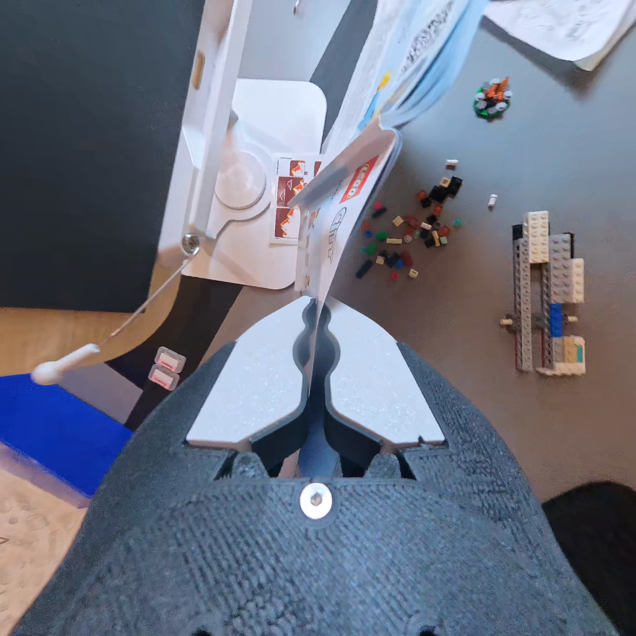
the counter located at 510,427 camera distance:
28 cm.
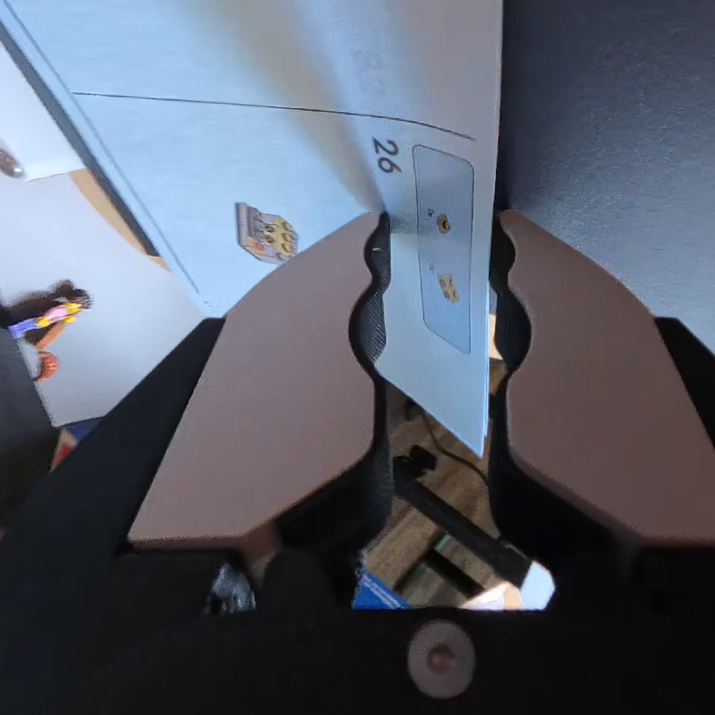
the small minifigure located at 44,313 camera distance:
37 cm.
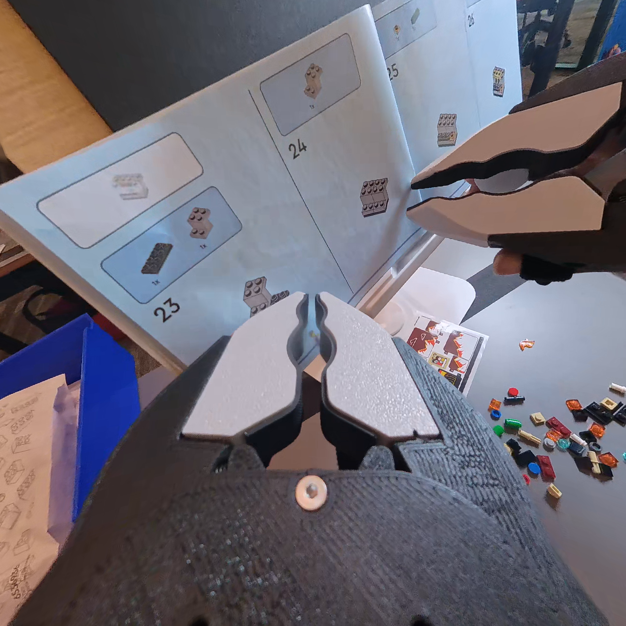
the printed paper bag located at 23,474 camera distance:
25 cm.
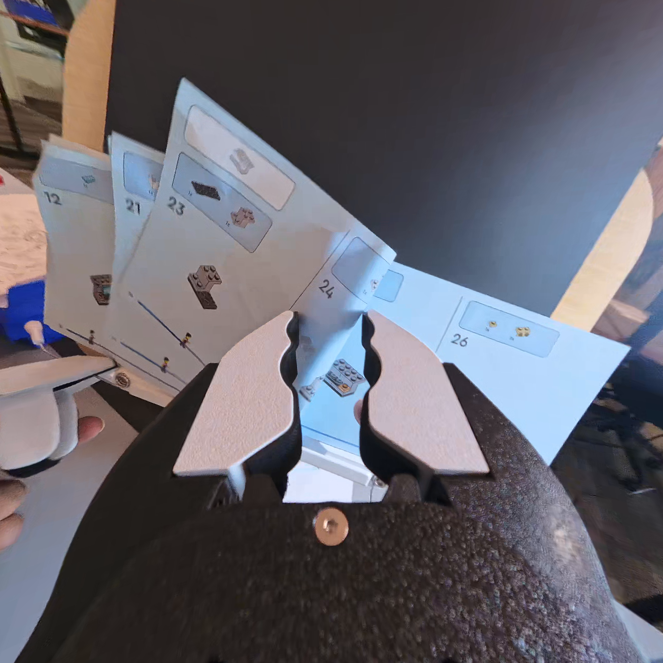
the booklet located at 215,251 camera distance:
15 cm.
